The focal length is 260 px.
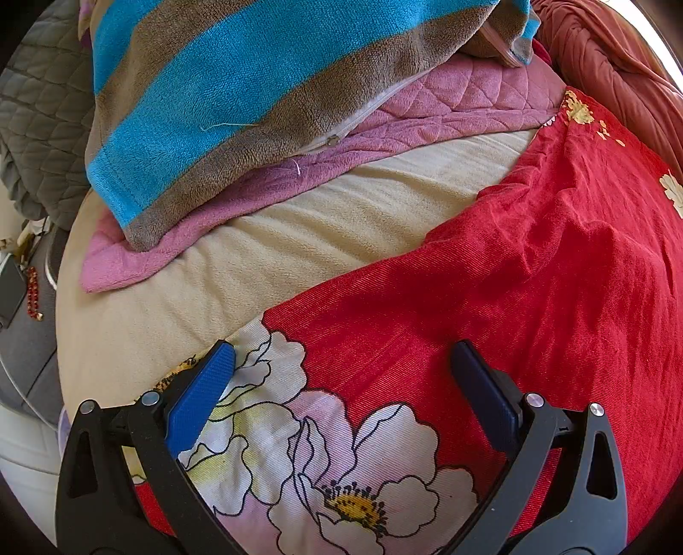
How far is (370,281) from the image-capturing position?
3.82 inches

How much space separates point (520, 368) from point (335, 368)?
73mm

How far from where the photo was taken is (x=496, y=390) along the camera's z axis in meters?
0.066

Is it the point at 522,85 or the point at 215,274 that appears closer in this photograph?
the point at 215,274

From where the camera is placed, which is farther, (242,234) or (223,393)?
(242,234)

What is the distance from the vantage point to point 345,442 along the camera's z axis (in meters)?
0.076

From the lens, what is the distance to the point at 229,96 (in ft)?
0.319

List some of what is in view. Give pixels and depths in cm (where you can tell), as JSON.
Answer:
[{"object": "grey quilted cover", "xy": [38, 119]}, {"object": "tan bed cover", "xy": [255, 238], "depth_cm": 13.1}, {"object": "pink quilted blanket", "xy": [384, 124], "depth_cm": 18.3}, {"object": "red pants", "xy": [490, 278], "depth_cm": 9.0}]

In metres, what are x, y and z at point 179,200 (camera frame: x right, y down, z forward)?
(-0.090, -0.040, 0.123)

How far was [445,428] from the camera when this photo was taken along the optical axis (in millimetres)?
75

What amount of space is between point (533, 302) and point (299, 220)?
0.121 metres

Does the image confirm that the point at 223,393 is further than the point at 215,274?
No

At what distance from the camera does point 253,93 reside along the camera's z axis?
0.099 meters

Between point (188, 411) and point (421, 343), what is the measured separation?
85 mm

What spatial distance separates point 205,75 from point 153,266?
10.7 centimetres

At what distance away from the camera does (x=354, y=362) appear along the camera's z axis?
0.092 m

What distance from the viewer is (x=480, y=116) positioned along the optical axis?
0.194m

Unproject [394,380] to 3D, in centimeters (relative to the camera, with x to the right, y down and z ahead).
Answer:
(1.9, 3.9, 8.7)
